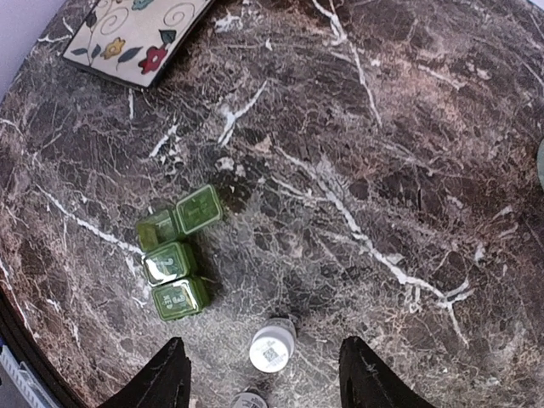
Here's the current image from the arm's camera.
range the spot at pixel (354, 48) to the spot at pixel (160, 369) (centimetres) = 27.1
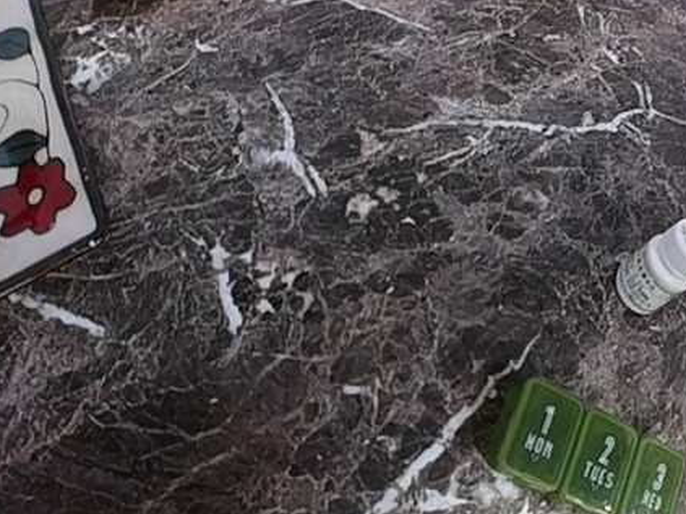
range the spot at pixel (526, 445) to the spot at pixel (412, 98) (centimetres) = 18.1
